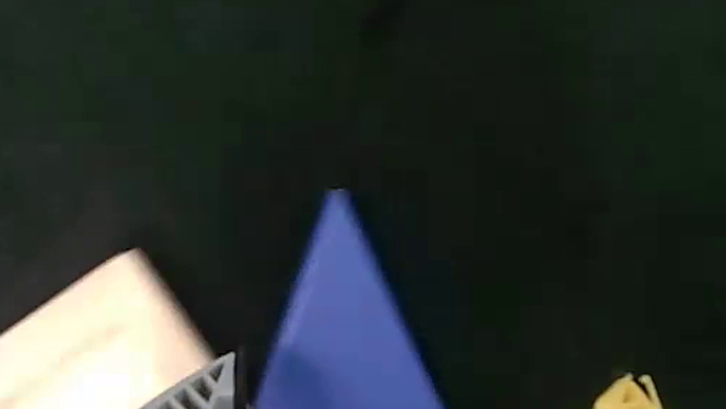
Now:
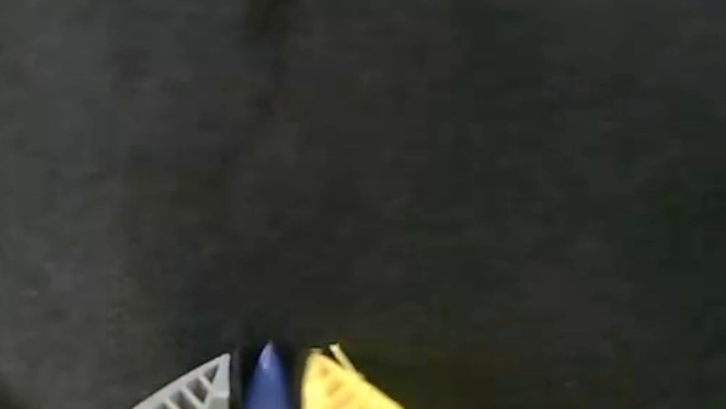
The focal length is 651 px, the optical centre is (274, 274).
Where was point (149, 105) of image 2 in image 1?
[256, 76]
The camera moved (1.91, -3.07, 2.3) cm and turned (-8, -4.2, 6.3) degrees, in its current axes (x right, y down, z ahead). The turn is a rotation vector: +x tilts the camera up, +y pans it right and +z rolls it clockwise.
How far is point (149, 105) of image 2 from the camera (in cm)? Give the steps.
Same point in image 1: (256, 76)
Lens distortion: small
Corrected for the turn = (256, 76) rotated by (8, 4.2, -6.3) degrees = (276, -27)
Disparity in y = -27 − 105 = -132 px
Pixels from centre = -27 − 274 = -301 px
Depth = (focal length × move down − pixels from centre × move ahead) / disparity = (651 × (-3.07) − (-301) × 2.3) / (-132) = (-1998.57 − (-692.3)) / (-132) = -1306.27 / (-132) = 9.9 cm
